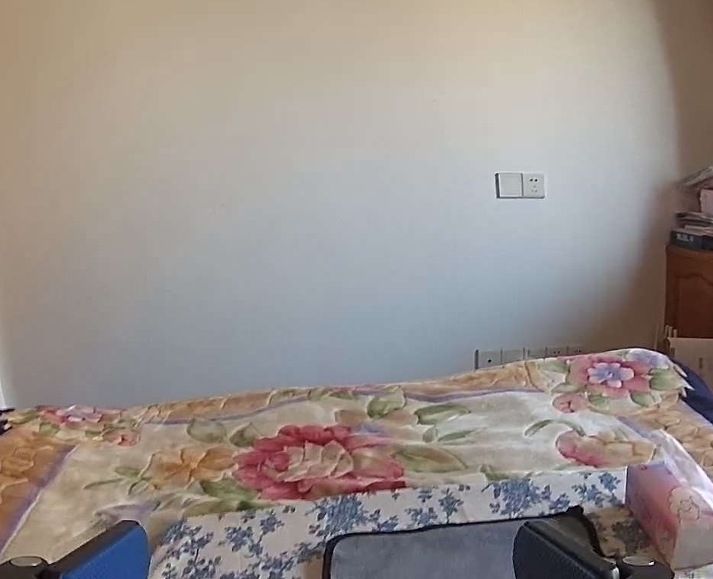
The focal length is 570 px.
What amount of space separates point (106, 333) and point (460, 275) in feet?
3.981

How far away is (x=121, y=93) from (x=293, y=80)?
0.569 meters

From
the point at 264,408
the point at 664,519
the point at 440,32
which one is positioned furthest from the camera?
the point at 440,32

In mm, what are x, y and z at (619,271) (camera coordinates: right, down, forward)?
(941, -96, 1890)

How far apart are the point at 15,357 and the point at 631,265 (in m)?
2.260

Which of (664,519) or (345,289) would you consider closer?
(664,519)

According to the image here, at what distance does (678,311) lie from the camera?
1.822m

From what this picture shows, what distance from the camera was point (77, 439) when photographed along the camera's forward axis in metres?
0.918

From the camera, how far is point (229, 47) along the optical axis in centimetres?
171.2

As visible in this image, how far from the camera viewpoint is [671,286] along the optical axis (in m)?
1.869

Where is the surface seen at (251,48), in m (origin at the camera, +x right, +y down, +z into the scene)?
(-0.328, -0.800, 1.717)

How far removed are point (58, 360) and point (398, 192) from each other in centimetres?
130.9

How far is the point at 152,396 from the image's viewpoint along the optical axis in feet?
6.100

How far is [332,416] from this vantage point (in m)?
1.015

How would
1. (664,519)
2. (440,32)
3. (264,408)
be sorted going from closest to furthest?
1. (664,519)
2. (264,408)
3. (440,32)

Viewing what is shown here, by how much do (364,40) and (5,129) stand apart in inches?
49.76

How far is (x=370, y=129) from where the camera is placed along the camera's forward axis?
1.784 m

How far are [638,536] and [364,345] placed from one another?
1371mm

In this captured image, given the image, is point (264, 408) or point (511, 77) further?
point (511, 77)

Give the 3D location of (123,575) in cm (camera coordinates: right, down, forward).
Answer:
(-5.4, 6.4, 11.1)

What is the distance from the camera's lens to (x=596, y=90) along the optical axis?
179.8 centimetres

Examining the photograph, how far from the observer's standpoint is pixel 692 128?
1827mm

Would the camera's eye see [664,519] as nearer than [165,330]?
Yes
